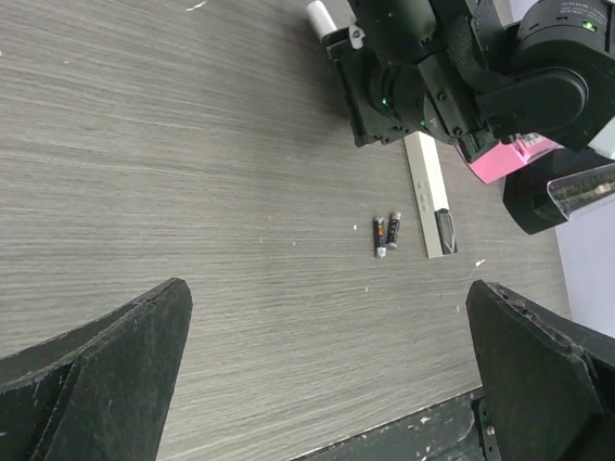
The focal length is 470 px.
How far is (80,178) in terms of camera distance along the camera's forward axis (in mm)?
312

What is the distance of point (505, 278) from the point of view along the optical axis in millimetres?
646

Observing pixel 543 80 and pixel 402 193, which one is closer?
pixel 543 80

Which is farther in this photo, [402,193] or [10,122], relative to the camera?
[402,193]

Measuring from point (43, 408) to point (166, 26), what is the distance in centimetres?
36.2

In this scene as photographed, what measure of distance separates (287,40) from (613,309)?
69.9cm

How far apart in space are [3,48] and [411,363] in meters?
0.424

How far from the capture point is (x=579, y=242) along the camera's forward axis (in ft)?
2.630

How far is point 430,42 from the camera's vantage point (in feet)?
0.884

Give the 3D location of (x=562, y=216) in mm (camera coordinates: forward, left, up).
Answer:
(670, -382, 21)

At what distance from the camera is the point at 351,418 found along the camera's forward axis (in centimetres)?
41.2

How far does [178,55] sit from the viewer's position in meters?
0.378

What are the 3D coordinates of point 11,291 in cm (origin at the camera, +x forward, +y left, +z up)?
(27.6, 16.6, -3.4)

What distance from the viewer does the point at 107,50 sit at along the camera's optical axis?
0.342m

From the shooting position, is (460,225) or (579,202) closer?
(460,225)

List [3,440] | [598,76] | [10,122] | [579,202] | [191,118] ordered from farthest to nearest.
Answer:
[579,202] → [191,118] → [10,122] → [598,76] → [3,440]

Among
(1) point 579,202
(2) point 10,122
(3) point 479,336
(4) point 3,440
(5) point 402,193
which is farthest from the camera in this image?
(1) point 579,202

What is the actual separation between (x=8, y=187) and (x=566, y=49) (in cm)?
32.1

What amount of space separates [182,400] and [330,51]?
0.912 ft

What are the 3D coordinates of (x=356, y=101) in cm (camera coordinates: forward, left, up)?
(38.4, -4.1, 10.6)

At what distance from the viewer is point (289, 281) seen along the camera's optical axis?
400 millimetres

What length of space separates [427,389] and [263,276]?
233 mm

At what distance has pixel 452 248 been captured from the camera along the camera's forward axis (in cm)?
52.5
